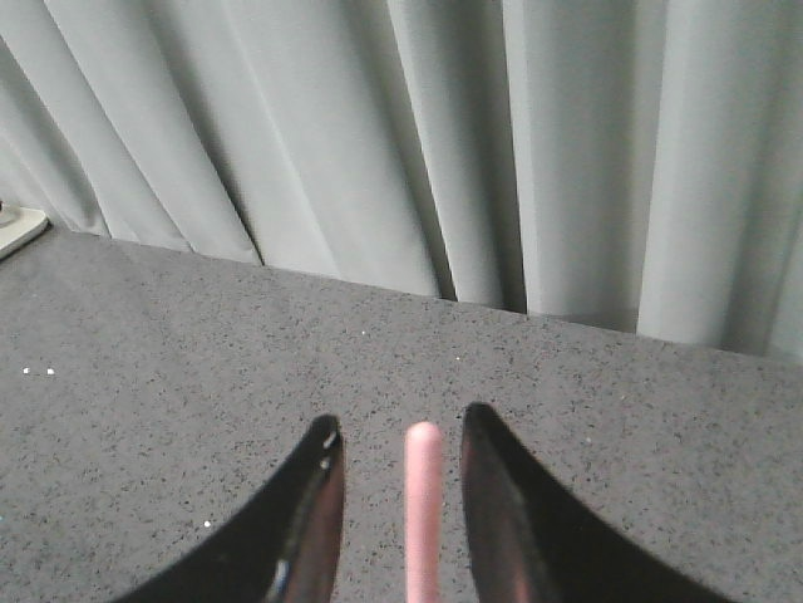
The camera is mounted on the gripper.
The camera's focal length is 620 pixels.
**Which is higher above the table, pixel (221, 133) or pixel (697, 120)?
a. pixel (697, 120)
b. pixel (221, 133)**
a. pixel (697, 120)

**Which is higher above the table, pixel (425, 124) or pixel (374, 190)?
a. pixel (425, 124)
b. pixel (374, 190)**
a. pixel (425, 124)

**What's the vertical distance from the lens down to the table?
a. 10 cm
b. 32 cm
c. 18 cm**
b. 32 cm

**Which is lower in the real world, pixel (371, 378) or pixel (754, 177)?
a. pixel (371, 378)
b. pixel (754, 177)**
a. pixel (371, 378)

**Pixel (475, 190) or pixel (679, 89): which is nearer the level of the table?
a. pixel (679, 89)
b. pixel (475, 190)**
b. pixel (475, 190)

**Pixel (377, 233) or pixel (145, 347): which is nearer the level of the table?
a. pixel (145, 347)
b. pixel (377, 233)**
a. pixel (145, 347)

